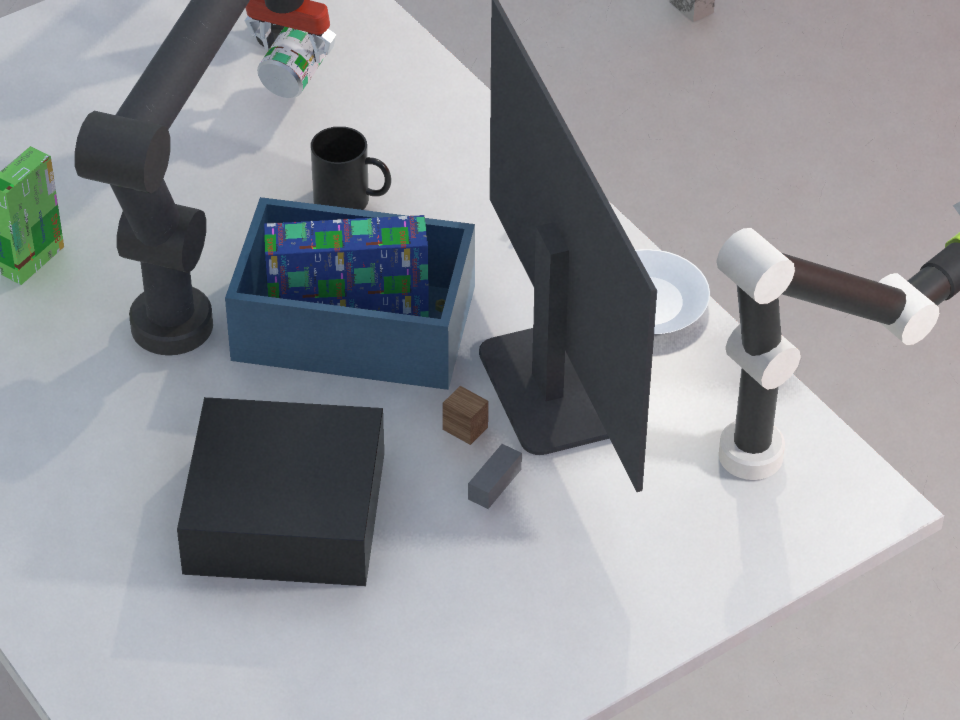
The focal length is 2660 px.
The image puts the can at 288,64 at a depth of 3.8 m.
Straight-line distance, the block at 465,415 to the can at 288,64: 0.7 m.
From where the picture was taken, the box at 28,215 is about 3.6 m away.
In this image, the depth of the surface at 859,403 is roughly 4.7 m.
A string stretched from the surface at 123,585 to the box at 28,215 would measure 0.6 m.
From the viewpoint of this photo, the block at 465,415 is 3.5 m away.
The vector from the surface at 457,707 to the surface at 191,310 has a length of 0.7 m.
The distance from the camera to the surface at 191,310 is 3.6 m.
